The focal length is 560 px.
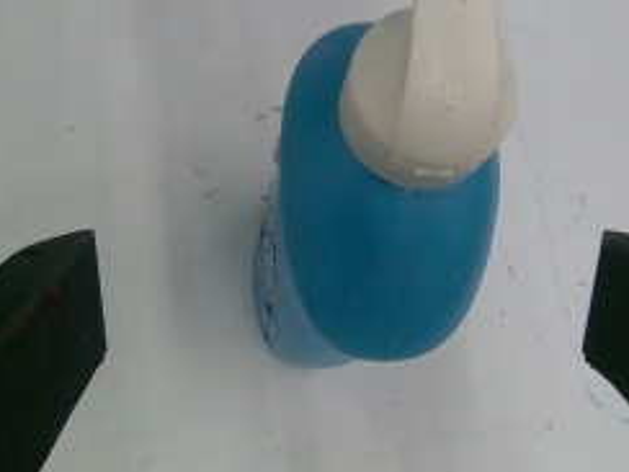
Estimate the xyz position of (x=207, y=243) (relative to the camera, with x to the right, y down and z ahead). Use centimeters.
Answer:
(-5.4, 0.4, 28.0)

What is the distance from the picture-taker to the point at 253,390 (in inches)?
10.50

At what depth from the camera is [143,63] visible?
0.299 meters

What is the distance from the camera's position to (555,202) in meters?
0.314

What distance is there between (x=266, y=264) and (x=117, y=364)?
0.101 m

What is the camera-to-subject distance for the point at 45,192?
0.275m

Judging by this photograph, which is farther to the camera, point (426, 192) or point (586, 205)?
point (586, 205)

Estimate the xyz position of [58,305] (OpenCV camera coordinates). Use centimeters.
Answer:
(-3.6, 1.0, 7.6)

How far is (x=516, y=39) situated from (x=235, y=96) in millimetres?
172

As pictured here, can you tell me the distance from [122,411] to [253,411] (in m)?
0.061

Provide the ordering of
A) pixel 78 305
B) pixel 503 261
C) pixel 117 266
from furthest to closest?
pixel 503 261 → pixel 117 266 → pixel 78 305

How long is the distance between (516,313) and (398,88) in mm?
226

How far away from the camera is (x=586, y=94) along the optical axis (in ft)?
1.096

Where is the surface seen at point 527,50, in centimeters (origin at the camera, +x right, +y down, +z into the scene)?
(12.6, -11.1, 33.6)

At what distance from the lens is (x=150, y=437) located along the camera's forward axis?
0.838ft

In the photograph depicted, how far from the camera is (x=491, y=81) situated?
0.322ft

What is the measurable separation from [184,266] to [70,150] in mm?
85

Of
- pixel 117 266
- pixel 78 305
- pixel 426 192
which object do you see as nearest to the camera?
pixel 78 305

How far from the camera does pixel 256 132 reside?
29.8cm

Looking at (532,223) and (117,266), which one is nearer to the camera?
(117,266)

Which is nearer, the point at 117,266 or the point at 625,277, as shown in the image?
the point at 625,277

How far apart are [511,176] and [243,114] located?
151 mm

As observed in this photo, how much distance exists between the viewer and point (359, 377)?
0.275m
